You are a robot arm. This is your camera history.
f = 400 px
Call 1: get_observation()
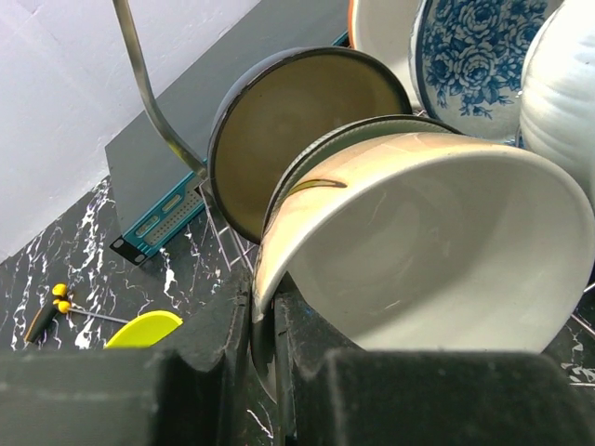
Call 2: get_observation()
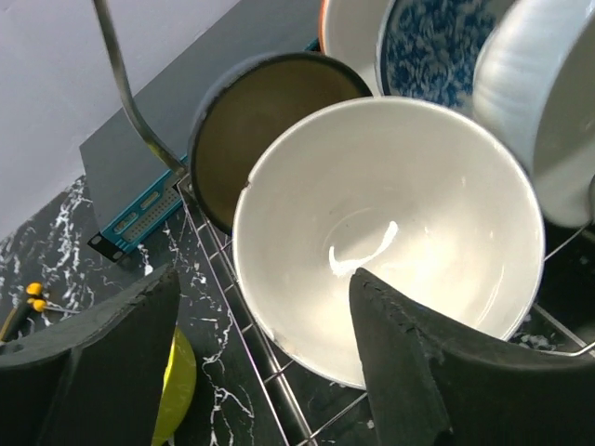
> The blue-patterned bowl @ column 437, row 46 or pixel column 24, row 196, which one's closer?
The blue-patterned bowl @ column 437, row 46 is nearer the lens.
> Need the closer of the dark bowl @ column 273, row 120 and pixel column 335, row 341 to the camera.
Closer: pixel column 335, row 341
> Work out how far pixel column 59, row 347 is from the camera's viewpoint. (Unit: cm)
Roughly 7.1 centimetres from the viewpoint.
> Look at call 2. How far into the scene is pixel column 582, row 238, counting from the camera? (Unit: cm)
Somewhere near 23.6 centimetres.
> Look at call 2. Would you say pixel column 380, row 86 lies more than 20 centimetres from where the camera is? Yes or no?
yes
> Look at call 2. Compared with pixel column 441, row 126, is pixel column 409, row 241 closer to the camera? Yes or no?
no
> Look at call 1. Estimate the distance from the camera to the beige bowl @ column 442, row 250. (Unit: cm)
Depth: 16.8 centimetres.
